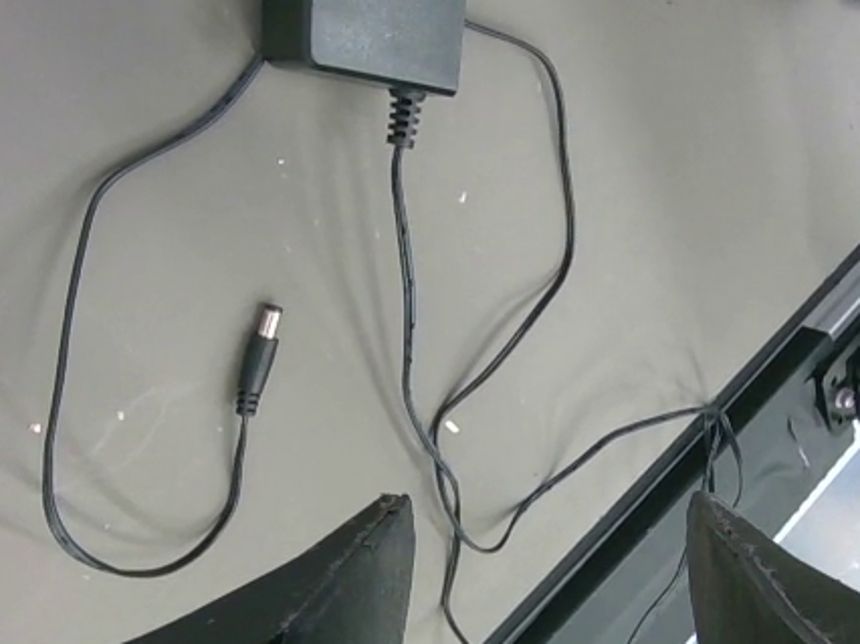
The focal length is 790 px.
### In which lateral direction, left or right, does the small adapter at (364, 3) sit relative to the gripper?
left

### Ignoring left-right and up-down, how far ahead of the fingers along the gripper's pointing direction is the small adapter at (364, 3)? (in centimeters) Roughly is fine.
approx. 12 centimeters

